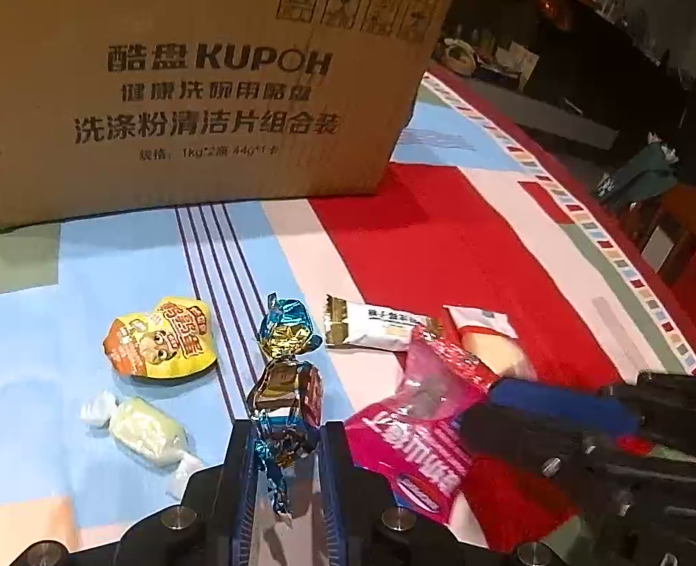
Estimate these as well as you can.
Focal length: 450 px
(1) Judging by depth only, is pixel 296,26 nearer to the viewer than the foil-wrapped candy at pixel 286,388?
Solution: Nope
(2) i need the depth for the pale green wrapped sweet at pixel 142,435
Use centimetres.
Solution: Estimated at 13 cm.
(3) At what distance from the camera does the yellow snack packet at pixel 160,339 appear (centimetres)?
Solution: 15 cm.
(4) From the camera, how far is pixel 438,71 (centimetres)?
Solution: I'd say 60 cm.
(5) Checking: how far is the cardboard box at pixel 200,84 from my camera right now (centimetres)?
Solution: The depth is 18 cm.
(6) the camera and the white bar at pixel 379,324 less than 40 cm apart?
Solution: Yep
